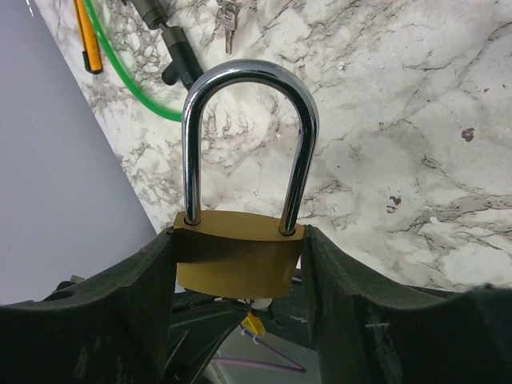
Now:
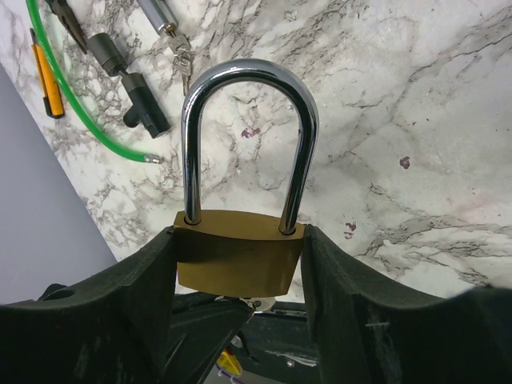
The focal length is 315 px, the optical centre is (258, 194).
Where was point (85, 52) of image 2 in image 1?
[124, 3]
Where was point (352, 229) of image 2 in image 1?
[396, 203]
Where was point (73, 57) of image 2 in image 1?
[112, 8]
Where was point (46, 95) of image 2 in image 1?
[84, 49]
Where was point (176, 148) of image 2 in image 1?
[214, 108]
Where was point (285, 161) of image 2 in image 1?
[330, 127]
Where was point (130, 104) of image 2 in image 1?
[170, 60]
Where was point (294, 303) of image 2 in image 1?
hidden
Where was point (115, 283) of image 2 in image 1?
on the gripper
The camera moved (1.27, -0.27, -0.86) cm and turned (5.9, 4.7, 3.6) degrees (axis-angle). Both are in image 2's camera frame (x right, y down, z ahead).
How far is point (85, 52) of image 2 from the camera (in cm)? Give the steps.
In image 1: (124, 3)
Lens distortion: small
Without the rotation = (124, 3) rotated by (-5.9, -4.7, -3.6) degrees = (90, 48)
Shift in x = 90 - 85 = 5 px, too small to triangulate
Depth ~ 41.1 cm
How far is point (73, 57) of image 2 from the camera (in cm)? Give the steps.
In image 1: (112, 8)
Lens distortion: small
Without the rotation = (112, 8) rotated by (-5.9, -4.7, -3.6) degrees = (78, 53)
Shift in x = 78 - 73 = 5 px, too small to triangulate
Depth ~ 44.5 cm
